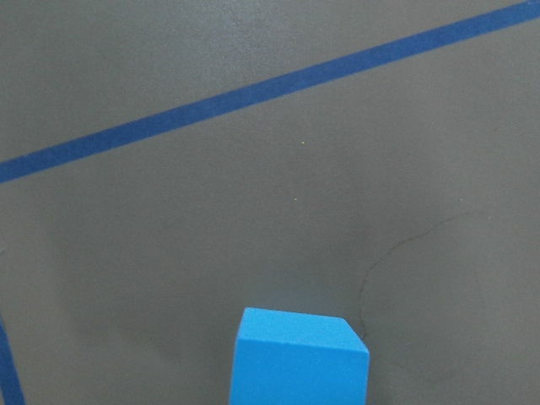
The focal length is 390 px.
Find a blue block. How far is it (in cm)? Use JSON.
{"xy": [295, 359], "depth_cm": 13.5}
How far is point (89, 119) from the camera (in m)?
0.197
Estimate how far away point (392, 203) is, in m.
0.196
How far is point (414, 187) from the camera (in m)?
0.196
